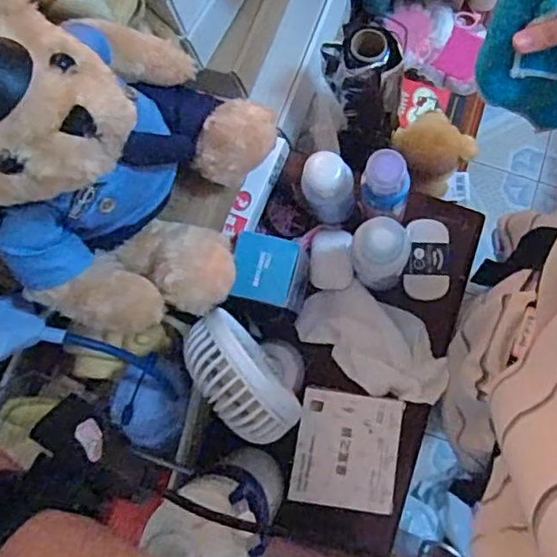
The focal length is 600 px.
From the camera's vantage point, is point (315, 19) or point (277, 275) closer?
point (277, 275)

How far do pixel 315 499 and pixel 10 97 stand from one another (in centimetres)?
42.1

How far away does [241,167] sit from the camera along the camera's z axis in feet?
1.456

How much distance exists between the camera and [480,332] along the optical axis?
0.482m

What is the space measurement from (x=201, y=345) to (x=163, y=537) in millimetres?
112

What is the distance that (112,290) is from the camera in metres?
0.411

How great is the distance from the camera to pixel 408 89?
2.607 feet

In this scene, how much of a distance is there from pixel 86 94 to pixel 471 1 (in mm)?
713

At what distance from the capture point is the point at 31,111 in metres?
0.293

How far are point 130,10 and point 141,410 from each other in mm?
321

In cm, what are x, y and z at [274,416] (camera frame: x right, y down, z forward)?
(0.2, 8.6, 43.6)

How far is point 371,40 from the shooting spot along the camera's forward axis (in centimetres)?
51.5

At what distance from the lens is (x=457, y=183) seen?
0.789 meters

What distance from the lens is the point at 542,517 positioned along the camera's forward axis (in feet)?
0.707

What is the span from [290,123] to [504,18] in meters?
0.301

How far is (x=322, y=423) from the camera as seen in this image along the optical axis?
0.580m

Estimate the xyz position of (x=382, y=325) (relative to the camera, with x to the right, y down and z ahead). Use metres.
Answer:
(0.105, 0.042, 0.603)

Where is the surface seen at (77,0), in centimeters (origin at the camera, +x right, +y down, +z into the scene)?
(-14.5, -20.5, 43.4)

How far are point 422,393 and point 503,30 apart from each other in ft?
1.145
